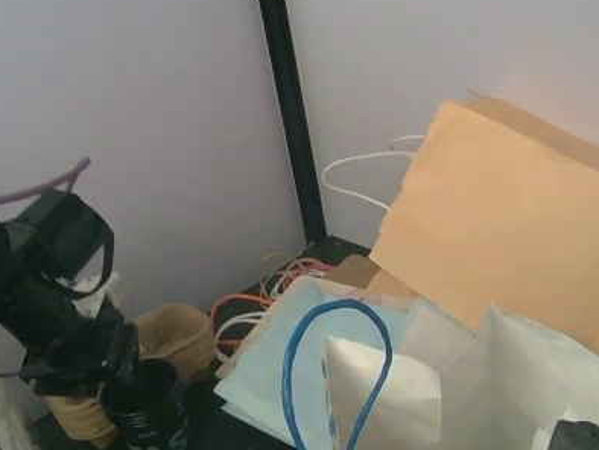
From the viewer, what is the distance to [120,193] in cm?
84.2

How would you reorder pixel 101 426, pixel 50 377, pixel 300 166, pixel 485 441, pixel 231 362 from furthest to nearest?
pixel 300 166 → pixel 231 362 → pixel 101 426 → pixel 50 377 → pixel 485 441

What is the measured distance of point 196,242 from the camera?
95.0 centimetres

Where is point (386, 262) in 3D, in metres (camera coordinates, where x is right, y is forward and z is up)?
(0.103, 0.717, -0.045)

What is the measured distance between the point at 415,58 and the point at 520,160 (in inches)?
9.43

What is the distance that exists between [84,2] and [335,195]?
503 millimetres

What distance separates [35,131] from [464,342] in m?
0.576

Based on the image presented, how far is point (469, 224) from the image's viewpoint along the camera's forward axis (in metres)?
0.647

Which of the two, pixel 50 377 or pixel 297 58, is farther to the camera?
pixel 297 58

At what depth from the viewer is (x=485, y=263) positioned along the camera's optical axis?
641 millimetres

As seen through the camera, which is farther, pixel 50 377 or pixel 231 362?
pixel 231 362

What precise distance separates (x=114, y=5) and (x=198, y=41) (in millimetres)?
137

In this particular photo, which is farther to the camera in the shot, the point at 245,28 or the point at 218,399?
the point at 245,28

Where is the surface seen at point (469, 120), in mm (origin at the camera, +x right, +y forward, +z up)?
(176, 639, 108)

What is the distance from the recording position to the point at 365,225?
101.4cm

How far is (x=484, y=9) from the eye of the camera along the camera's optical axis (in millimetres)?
685

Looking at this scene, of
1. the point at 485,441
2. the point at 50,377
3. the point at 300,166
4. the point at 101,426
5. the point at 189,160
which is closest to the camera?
the point at 485,441

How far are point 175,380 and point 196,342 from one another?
0.345 ft

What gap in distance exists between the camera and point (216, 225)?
96.9 centimetres

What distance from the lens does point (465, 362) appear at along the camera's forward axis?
0.370 m

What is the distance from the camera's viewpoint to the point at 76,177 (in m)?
0.747

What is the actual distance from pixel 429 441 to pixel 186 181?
622 millimetres

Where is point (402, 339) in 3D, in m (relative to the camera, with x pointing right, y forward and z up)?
(0.112, 0.659, -0.126)
